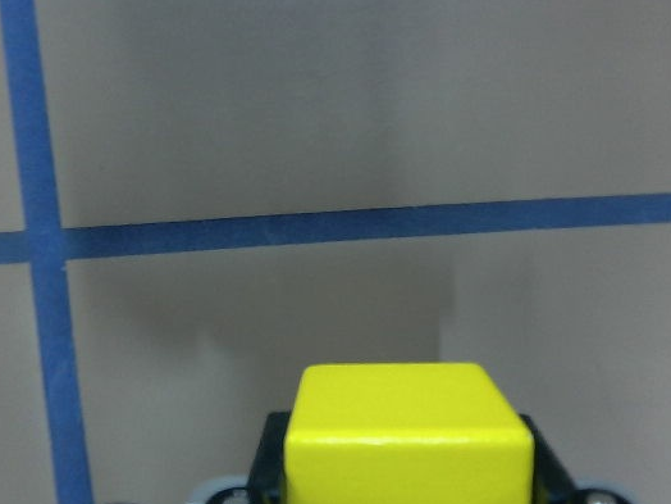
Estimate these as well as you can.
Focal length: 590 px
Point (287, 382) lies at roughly 199 millimeters from the camera.
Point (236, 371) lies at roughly 197 millimeters from the camera.
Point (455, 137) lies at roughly 196 millimeters from the camera.
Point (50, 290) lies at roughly 190 millimeters from the camera.
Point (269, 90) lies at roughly 190 millimeters from the camera.
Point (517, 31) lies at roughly 195 millimeters from the camera.
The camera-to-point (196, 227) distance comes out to 192 millimeters.
